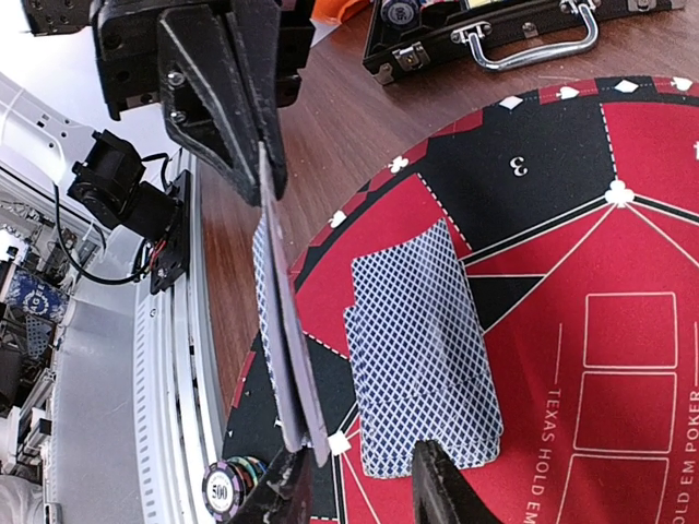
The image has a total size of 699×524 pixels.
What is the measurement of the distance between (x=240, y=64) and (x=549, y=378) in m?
0.18

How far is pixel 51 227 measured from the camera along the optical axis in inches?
39.02

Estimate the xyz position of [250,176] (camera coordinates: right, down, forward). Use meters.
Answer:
(-0.033, -0.026, 0.114)

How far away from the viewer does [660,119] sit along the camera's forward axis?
6.24 inches

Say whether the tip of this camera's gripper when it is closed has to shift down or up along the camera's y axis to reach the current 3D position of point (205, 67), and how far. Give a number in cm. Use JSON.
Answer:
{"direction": "up", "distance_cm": 12.0}

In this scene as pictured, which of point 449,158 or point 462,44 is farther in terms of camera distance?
point 462,44

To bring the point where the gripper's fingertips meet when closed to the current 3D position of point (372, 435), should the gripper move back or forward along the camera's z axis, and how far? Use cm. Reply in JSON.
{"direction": "forward", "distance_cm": 6.5}

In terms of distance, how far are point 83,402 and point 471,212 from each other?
56.0 cm

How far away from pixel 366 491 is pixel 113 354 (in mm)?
399

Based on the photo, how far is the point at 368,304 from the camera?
0.19 m

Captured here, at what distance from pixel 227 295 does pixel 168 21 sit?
24.5cm

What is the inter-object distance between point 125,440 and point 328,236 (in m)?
0.31

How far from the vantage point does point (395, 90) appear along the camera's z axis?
1.016 feet

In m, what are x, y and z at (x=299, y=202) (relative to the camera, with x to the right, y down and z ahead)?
(-0.047, -0.048, 0.312)

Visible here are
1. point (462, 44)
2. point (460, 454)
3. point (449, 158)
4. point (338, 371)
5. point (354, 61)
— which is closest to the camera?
point (460, 454)

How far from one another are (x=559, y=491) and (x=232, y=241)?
0.33 m

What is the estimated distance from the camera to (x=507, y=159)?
211mm

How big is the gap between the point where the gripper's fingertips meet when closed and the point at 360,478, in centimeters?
10.3

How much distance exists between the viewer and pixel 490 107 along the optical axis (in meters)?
0.24

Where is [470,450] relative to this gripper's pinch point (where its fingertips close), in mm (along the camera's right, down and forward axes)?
(46, 23, 41)

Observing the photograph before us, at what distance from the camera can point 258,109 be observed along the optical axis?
0.11 meters

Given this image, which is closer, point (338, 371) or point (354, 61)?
point (338, 371)

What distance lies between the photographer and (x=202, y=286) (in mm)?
350

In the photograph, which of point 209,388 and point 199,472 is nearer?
point 199,472

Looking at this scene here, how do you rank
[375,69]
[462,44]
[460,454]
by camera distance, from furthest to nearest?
[375,69]
[462,44]
[460,454]

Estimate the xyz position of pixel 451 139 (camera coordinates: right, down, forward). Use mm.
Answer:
(67, -83, 244)

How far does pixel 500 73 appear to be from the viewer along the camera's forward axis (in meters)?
0.25
